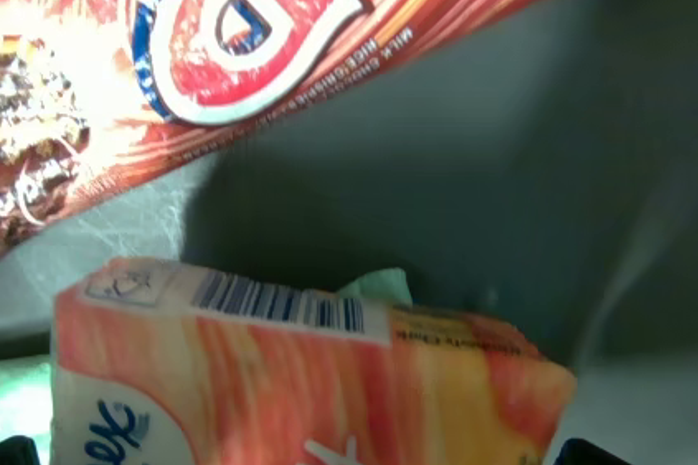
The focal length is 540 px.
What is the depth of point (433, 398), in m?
0.07
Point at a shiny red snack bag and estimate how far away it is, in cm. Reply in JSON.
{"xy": [28, 94], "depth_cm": 8.7}
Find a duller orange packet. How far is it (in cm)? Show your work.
Position in the image: (304, 432)
Endpoints: (55, 416), (555, 424)
Size in the image = √((555 - 55)² + (424 - 416)²) = 500 px
Actual size ≈ 7.2 cm
Depth = focal length × actual size / size in the image = 540 × 7.2 / 500 = 7.8 cm
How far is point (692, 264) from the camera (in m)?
0.10
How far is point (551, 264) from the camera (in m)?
0.11
